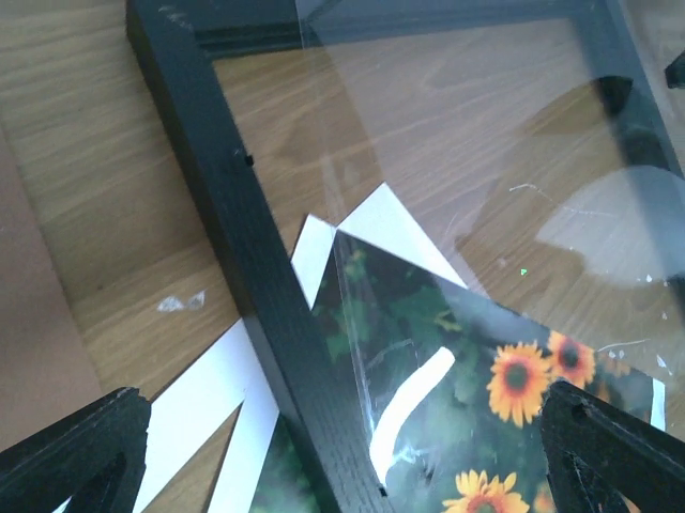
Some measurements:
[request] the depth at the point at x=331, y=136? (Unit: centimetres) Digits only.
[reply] 21.1
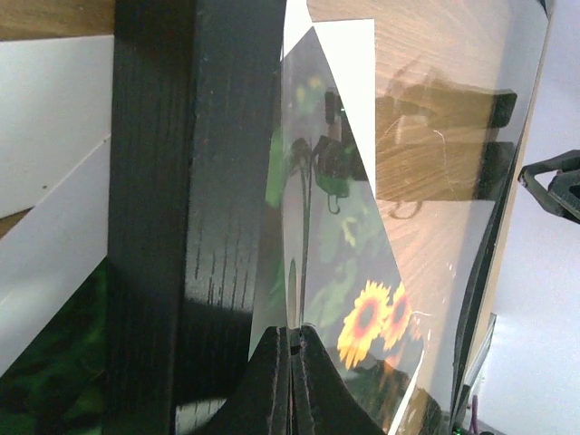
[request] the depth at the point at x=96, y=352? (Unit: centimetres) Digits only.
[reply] 7.4
